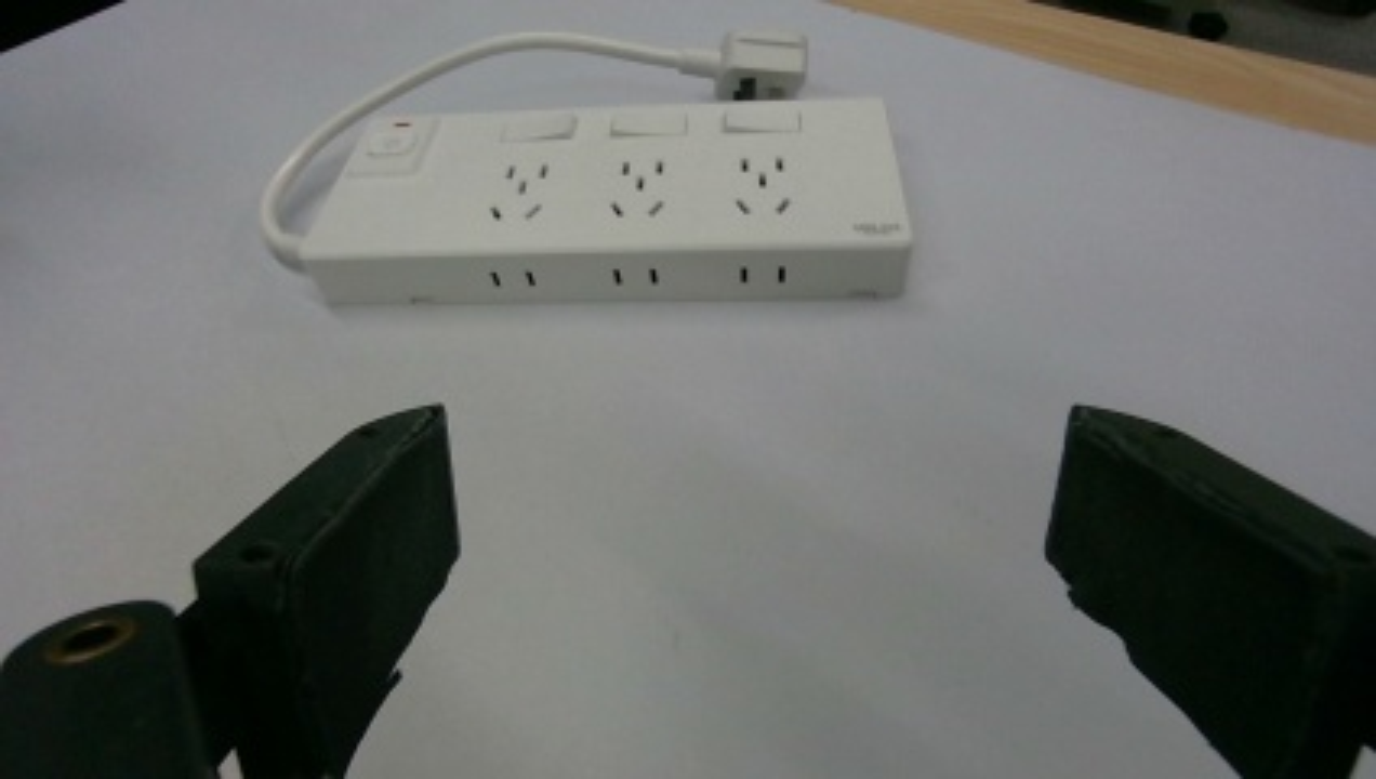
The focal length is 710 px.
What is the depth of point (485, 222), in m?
0.249
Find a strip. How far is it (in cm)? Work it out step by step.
Pixel: (621, 202)
Endpoints: (322, 204), (902, 196)
Size in pixels = √((902 − 322)² + (204 − 196)²) = 580 px
True size ≈ 21.1 cm
Distance = focal length × true size ÷ size in pixels = 710 × 21.1 ÷ 580 = 25.8 cm
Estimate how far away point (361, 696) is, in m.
0.072
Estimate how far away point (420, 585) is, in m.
0.085
